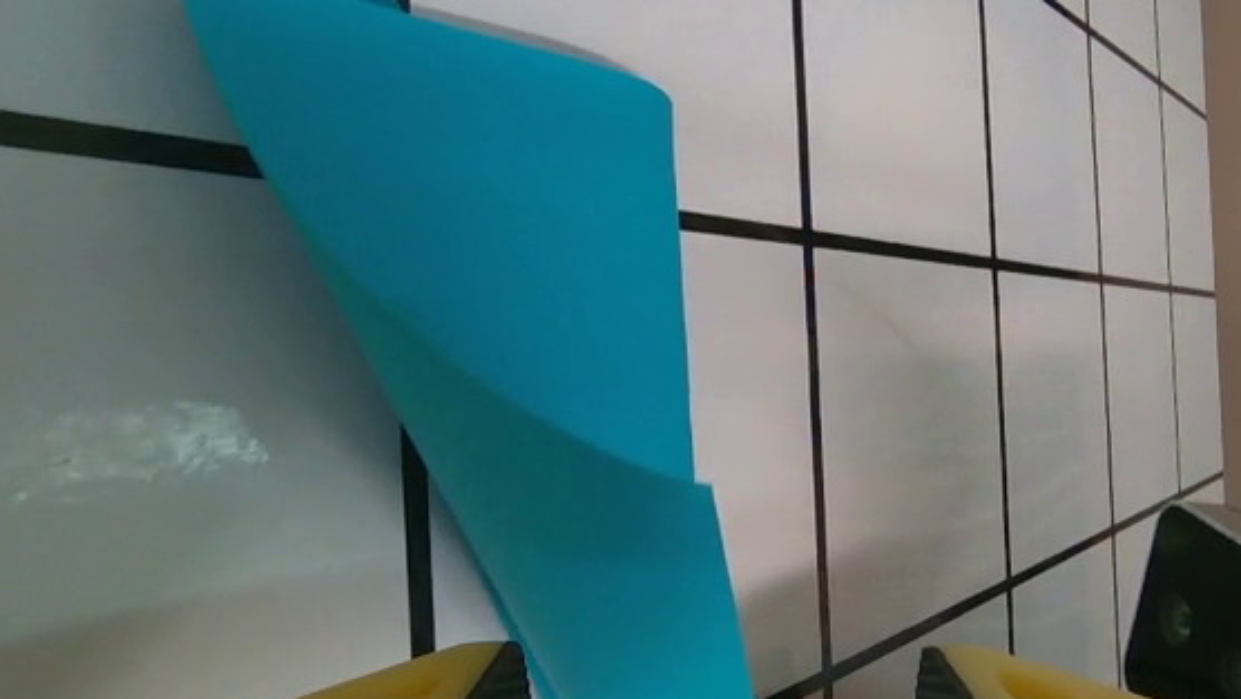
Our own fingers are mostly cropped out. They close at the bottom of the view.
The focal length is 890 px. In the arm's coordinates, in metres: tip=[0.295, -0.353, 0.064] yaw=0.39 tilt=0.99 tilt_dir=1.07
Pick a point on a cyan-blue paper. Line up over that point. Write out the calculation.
Cyan-blue paper: at (474, 179)
Going straight down, the gripper lands at: (435, 617)
Error right in the picture ≈ 0.004 m
Error up in the picture ≈ 0.067 m
Picture right, in the arm's axes = (cos(yaw), sin(yaw)) = (cos(0.39), sin(0.39)) = (0.925, 0.380)
Picture up, in the arm's axes = (-sin(yaw), cos(yaw)) = (-0.380, 0.925)
Move = error right × picture right + error up × picture up = 0.004 × (0.925, 0.380) + 0.067 × (-0.380, 0.925) = (-0.022, 0.063) m
Goal = tip + move = (0.295, -0.353) + (-0.022, 0.063) = (0.273, -0.290) m
Distance to move = √((-0.022)² + 0.063²) = 0.067 m
Lined up before the move (within 0.02 m)? 0.067 ≥ 0.02, so no
